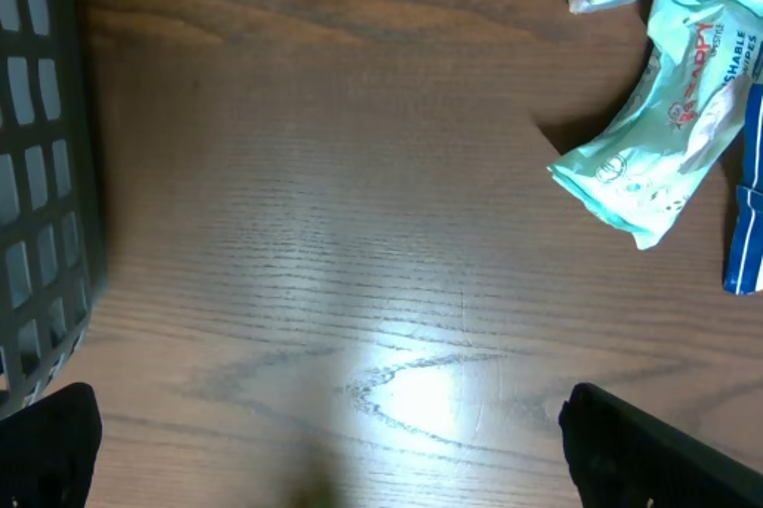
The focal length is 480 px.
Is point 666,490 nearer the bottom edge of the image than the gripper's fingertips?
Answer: yes
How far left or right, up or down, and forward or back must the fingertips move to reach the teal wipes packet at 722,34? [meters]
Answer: right: 0.165 metres, up: 0.063 metres, forward: 0.145 metres
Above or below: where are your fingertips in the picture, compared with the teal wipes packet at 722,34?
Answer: below
